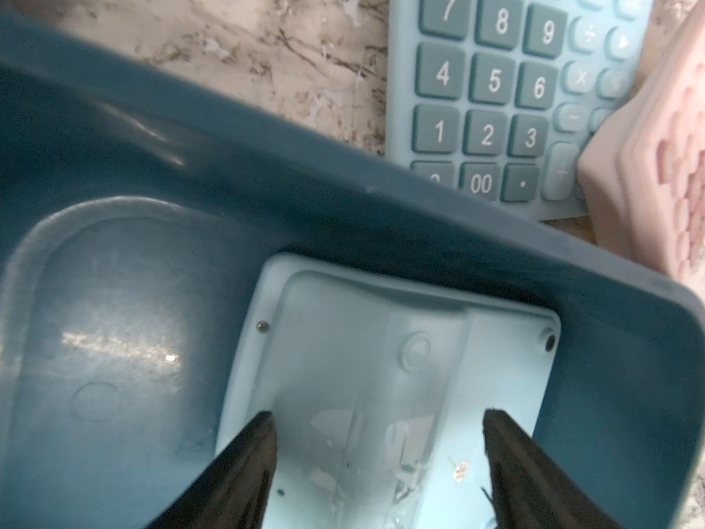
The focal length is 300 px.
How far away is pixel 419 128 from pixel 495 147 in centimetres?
3.4

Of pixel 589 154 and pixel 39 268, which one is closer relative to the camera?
pixel 39 268

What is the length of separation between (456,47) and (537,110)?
0.141ft

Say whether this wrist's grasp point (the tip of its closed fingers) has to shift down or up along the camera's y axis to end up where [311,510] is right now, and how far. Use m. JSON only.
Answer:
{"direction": "down", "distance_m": 0.023}

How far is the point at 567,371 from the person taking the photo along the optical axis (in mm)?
136

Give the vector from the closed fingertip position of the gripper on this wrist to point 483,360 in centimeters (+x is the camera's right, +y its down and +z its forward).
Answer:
(4.2, -1.6, 1.4)

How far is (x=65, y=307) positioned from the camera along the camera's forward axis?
94 mm

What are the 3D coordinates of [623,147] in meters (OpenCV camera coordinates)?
(0.100, -0.040, 0.101)

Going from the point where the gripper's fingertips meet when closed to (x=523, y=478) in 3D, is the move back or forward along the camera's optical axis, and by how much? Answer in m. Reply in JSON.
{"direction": "back", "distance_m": 0.023}

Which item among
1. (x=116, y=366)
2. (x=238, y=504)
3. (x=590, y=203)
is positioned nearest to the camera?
(x=238, y=504)

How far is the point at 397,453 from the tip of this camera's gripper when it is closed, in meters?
0.01

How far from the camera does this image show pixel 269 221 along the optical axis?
0.10 metres

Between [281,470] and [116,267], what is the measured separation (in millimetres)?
78

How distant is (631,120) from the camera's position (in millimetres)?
106

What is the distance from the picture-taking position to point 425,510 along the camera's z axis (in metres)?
0.11

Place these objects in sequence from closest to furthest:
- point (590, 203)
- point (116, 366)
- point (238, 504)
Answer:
1. point (238, 504)
2. point (116, 366)
3. point (590, 203)

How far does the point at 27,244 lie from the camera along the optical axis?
0.09 meters

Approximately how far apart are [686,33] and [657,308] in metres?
0.11

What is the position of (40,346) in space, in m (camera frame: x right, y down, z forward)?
(-0.091, 0.022, 0.094)

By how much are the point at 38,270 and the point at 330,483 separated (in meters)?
0.10

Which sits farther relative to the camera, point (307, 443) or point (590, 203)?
point (590, 203)

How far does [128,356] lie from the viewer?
10.1 centimetres

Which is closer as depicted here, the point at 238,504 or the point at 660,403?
the point at 238,504

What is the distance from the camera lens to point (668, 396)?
0.10 metres

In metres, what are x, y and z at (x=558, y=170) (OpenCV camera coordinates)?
(0.088, -0.038, 0.120)

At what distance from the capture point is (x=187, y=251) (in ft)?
0.33
